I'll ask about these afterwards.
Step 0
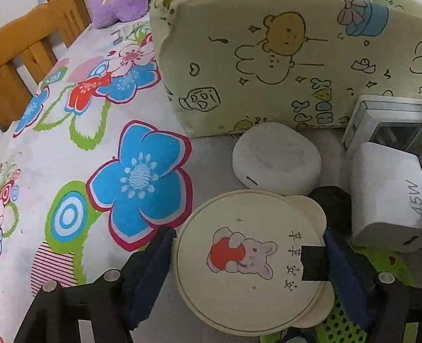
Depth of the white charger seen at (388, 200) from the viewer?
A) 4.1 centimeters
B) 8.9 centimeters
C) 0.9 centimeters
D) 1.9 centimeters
B
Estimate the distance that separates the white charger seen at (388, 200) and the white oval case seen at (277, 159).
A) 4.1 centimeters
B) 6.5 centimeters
B
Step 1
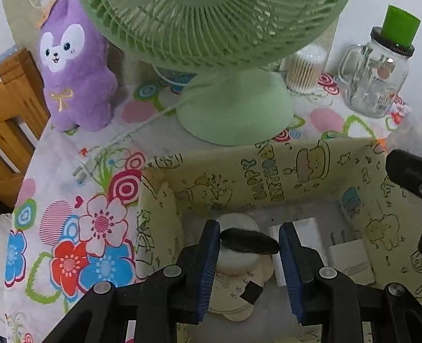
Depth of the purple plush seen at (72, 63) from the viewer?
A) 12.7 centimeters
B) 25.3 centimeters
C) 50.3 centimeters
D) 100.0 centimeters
B
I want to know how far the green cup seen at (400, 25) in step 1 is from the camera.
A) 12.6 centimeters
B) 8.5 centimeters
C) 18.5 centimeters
C
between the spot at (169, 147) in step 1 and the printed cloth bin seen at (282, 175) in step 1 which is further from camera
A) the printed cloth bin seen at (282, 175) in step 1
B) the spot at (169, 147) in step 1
B
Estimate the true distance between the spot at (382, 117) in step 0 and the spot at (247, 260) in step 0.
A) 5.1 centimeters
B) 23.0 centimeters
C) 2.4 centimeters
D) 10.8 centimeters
D
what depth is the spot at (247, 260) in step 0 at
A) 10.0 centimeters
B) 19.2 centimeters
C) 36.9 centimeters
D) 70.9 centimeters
A
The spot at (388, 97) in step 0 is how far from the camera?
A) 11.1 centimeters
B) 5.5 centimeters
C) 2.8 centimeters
A
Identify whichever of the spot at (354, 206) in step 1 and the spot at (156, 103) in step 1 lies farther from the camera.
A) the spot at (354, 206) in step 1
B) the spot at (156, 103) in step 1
B
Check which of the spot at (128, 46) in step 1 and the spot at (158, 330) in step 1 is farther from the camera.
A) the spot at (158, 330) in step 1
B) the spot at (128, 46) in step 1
B
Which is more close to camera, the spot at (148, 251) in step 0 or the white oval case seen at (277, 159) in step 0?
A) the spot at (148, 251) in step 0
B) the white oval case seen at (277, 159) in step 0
A
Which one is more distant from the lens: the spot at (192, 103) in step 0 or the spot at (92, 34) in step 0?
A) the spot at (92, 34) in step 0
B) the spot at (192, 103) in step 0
A
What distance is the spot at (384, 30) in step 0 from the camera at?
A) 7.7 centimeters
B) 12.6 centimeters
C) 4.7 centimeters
A
